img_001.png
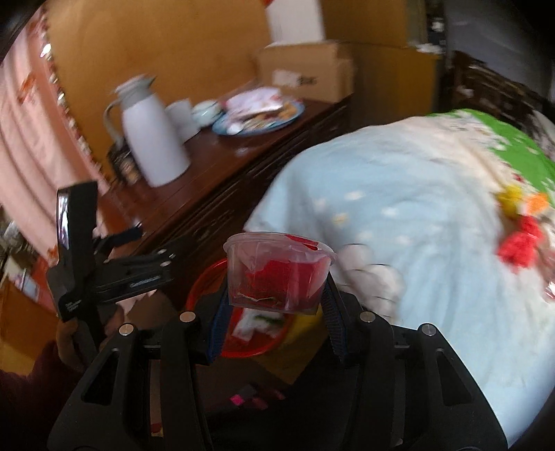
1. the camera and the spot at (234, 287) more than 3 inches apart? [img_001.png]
Yes.
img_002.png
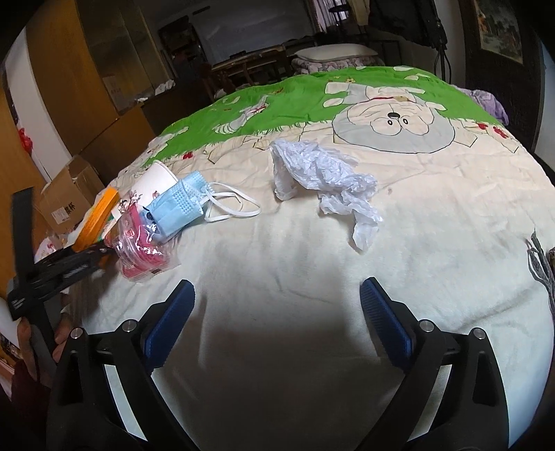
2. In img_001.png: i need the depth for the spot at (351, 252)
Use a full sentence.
From where the picture was taken, the spot at (351, 252) is about 8.6 inches away.
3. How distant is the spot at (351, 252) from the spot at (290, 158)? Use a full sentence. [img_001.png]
The real-world distance between the spot at (290, 158) and the spot at (351, 252) is approximately 20.7 inches.
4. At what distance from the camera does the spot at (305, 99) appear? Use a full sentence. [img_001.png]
From the lens, the spot at (305, 99) is about 31.0 inches away.
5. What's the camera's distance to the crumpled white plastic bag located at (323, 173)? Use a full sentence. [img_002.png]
Relative to the camera, the crumpled white plastic bag located at (323, 173) sits at a depth of 5.5 inches.
